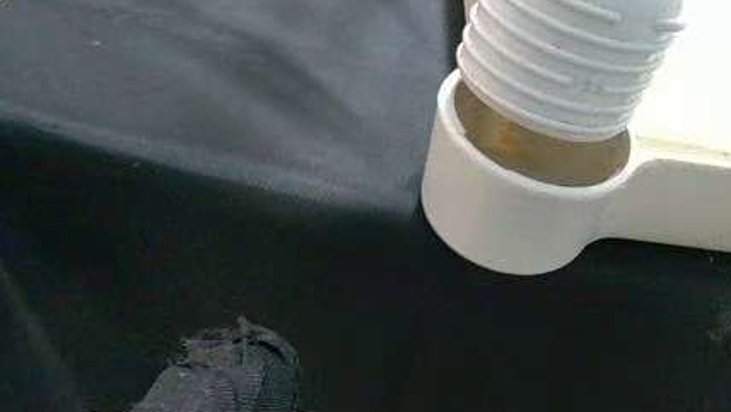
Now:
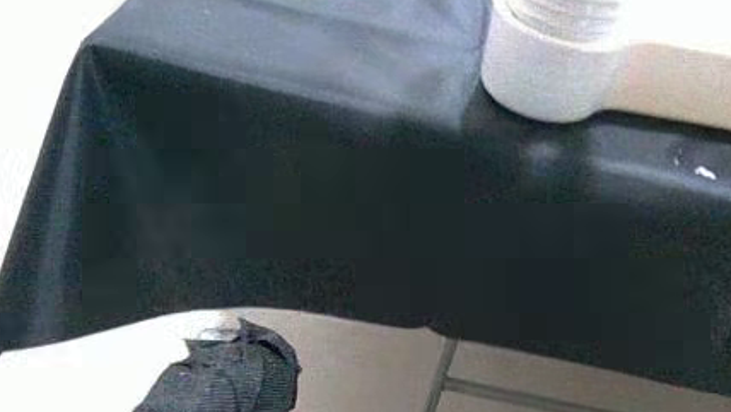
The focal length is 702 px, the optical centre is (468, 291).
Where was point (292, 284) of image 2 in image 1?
hidden
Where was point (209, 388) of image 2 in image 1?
on the gripper
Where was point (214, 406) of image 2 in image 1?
on the gripper
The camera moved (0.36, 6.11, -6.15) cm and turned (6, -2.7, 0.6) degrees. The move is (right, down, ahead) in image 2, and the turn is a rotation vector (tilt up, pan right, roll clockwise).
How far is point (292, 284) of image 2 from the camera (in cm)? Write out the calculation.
In image 1: hidden, so can't triangulate
Depth ~ 30.5 cm
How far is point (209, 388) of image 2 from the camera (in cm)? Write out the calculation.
In image 1: it moves with the camera, so can't triangulate
Depth ~ 7.8 cm
